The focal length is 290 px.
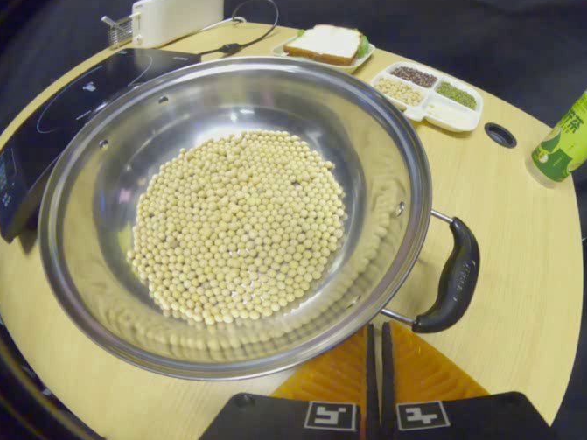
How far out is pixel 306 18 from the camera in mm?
541

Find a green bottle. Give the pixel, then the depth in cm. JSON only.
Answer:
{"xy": [577, 129], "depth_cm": 17.6}

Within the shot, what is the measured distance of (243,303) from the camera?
0.624 feet

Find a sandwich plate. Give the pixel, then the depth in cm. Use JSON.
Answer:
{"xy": [327, 45], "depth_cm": 36.3}

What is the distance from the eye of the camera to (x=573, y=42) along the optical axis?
23.2cm

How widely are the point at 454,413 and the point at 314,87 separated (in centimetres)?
26.2

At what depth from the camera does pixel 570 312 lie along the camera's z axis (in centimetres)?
16.4

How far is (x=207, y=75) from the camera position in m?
0.23

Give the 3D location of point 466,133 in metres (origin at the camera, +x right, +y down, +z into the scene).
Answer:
(0.225, -0.136, 0.309)

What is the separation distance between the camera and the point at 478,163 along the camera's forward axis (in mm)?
277

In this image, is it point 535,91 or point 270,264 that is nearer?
point 270,264

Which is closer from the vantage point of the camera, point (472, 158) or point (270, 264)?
point (270, 264)

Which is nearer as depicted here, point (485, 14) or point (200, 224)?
point (200, 224)

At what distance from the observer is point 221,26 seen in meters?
0.52

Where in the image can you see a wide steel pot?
(373,159)

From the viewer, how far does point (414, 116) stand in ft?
0.95

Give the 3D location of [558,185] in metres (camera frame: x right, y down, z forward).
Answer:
(0.362, -0.058, 0.261)

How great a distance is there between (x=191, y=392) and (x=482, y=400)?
183 millimetres

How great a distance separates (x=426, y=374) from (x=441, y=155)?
0.28 meters

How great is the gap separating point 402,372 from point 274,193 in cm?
18.3

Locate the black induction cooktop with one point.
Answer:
(65,114)
